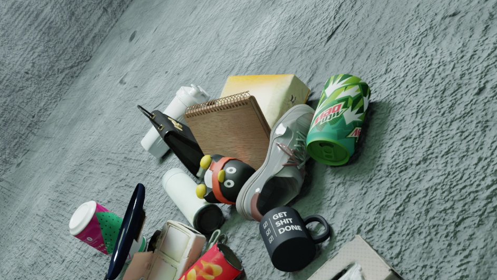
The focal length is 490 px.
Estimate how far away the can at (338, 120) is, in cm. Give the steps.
Edge pixels: (353, 75), (325, 164)
True size across the line of sight ~ 16.0 cm
Apparent size = sqrt((353 - 325)**2 + (164 - 75)**2) = 93 px
Distance = focal length * true size / apparent size = 490 * 16.0 / 93 = 84.3 cm
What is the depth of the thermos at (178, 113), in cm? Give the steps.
Edge pixels: (200, 86), (148, 152)
True size across the line of sight ~ 22.8 cm
Apparent size = sqrt((200 - 148)**2 + (152 - 86)**2) = 84 px
Distance = focal length * true size / apparent size = 490 * 22.8 / 84 = 133.0 cm
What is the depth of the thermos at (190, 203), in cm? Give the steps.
Edge pixels: (166, 171), (219, 228)
True size across the line of sight ~ 16.8 cm
Apparent size = sqrt((219 - 166)**2 + (228 - 171)**2) = 78 px
Distance = focal length * true size / apparent size = 490 * 16.8 / 78 = 105.5 cm
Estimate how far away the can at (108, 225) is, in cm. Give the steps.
Edge pixels: (77, 208), (144, 249)
True size across the line of sight ~ 18.1 cm
Apparent size = sqrt((144 - 77)**2 + (249 - 208)**2) = 79 px
Distance = focal length * true size / apparent size = 490 * 18.1 / 79 = 112.3 cm
